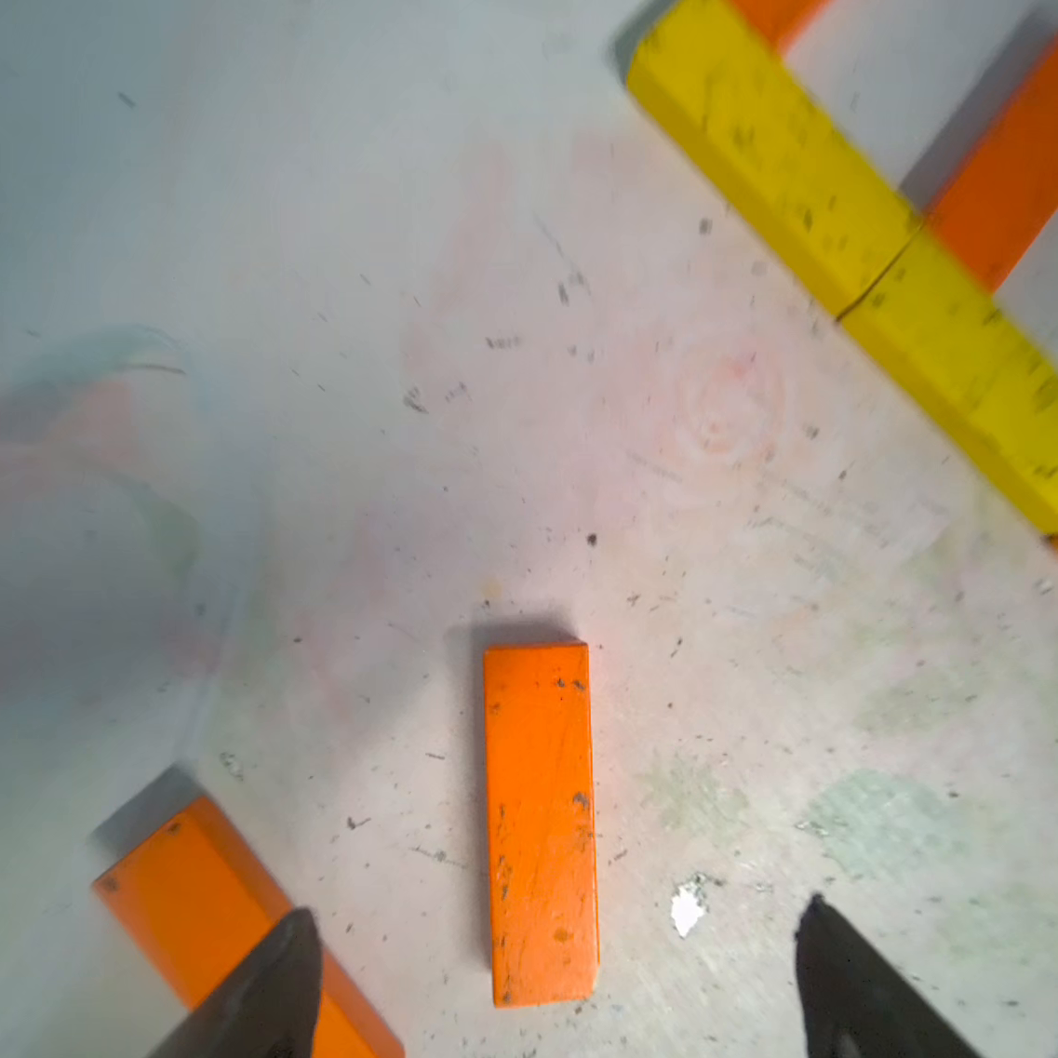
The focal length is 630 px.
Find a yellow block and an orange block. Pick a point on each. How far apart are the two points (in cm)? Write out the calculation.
Yellow block: pixel (711, 83), depth ≈ 16.6 cm
Orange block: pixel (1021, 171), depth ≈ 17.5 cm
Offset in the image plane ≈ 9.0 cm
Depth offset = 17.5 - 16.6 = 0.9 cm
Distance = sqrt(offset in the image plane^2 + depth offset^2) = sqrt(9.0^2 + 0.9^2) = 9.0 cm
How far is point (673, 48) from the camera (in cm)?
16.6
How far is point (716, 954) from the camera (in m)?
0.180
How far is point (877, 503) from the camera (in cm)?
18.5
